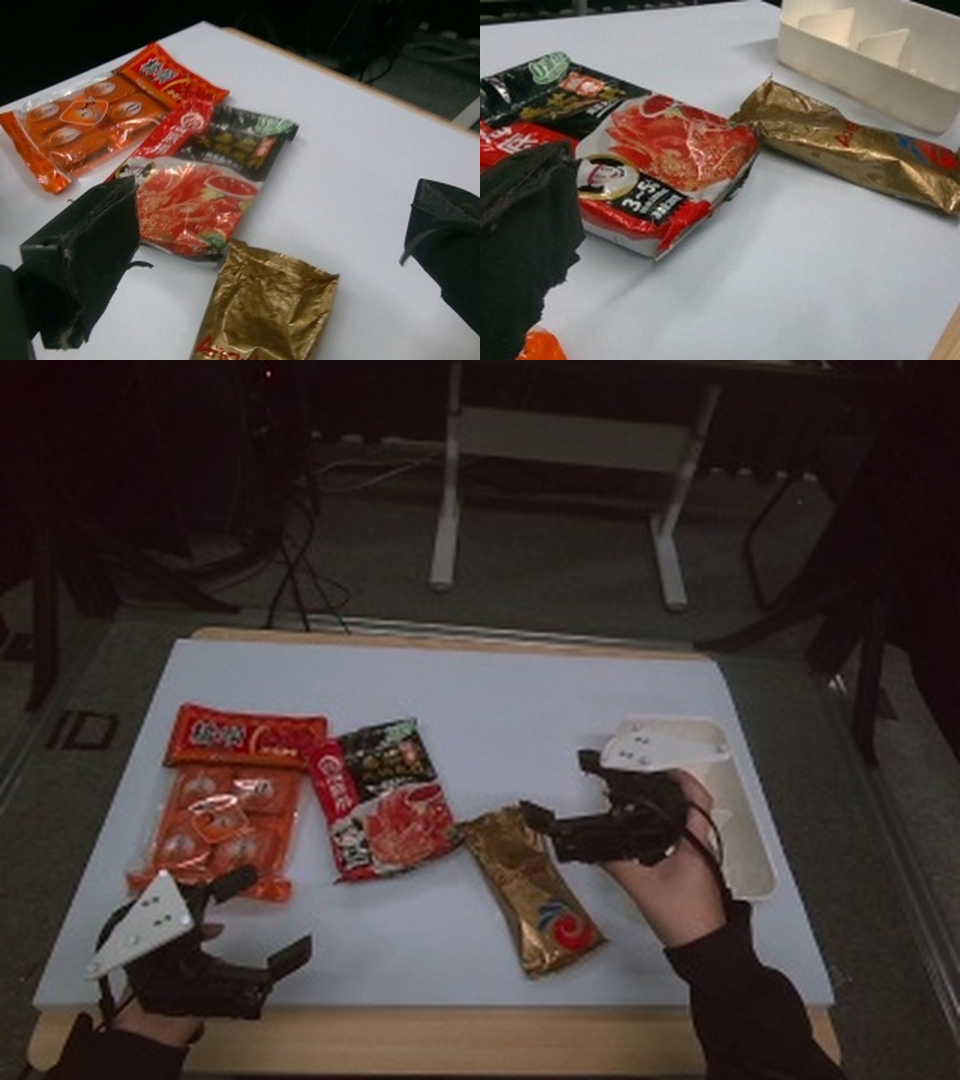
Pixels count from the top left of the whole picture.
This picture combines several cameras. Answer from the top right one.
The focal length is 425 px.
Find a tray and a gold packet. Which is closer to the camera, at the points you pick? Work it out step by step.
Tray: at (900, 55), depth ≈ 52.7 cm
Gold packet: at (861, 151), depth ≈ 31.8 cm
Compare the depths: 31.8 < 52.7
Closer to the camera: gold packet
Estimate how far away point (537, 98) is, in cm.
31.3
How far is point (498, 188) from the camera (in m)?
0.062
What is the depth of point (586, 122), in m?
0.274
